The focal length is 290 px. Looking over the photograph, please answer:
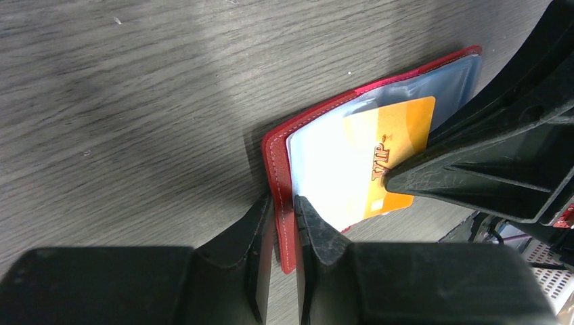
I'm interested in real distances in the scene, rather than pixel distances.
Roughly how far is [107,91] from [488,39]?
0.739 ft

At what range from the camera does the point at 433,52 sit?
0.168 meters

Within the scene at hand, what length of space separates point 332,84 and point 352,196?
71 mm

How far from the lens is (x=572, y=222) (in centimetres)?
14.8

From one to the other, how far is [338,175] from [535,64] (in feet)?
0.351

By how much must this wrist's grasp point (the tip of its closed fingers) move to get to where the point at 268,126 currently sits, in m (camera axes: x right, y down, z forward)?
(-0.005, -0.035, -0.020)

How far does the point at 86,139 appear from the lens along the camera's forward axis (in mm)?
93

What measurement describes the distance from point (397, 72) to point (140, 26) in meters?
0.128

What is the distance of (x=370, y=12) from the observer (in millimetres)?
130

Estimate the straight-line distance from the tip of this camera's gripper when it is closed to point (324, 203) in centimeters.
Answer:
3.0

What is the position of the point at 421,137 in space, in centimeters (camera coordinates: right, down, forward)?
(7.8, -1.5, 16.8)

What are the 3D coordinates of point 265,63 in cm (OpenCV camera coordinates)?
(-0.9, -3.9, 11.4)

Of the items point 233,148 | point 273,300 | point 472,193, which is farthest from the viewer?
point 273,300

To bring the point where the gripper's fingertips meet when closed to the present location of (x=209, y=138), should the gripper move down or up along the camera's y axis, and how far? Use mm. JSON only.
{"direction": "up", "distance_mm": 28}

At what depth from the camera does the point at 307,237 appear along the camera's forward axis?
8.8cm

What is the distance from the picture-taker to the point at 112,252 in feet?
0.109

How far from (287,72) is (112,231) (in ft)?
0.308

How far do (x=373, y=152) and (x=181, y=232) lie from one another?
10.7 cm

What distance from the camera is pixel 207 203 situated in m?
0.131

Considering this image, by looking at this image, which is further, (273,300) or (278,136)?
(273,300)

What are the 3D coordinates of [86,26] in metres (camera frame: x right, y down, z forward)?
(-0.055, -0.038, 0.079)

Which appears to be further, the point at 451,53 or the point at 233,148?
the point at 451,53

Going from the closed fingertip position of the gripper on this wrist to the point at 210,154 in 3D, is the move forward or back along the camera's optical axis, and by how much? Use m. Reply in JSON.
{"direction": "back", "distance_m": 0.029}

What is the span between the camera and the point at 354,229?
218 millimetres

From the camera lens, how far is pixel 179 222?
0.420 ft

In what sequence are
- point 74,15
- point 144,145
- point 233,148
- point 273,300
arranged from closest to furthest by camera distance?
point 74,15 < point 144,145 < point 233,148 < point 273,300

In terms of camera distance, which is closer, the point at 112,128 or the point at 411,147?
the point at 112,128
